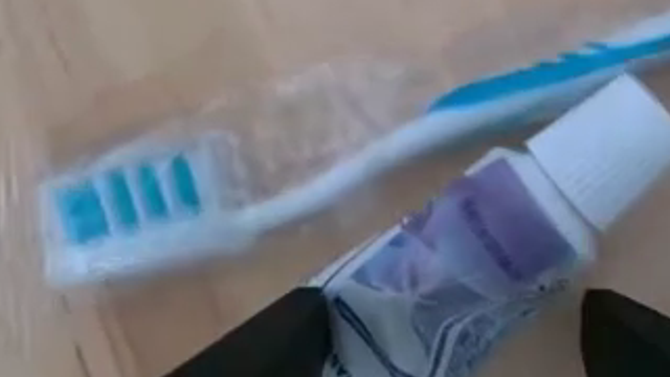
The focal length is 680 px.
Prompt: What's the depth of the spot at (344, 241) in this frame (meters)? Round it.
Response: 0.11 m.

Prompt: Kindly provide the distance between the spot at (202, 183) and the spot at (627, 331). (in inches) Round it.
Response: 3 in.

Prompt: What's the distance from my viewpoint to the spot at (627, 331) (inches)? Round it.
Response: 3 in.

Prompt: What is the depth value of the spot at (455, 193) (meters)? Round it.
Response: 0.09 m.

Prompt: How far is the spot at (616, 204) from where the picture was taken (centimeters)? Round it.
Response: 9 cm.

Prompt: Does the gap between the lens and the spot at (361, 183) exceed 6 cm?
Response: Yes.

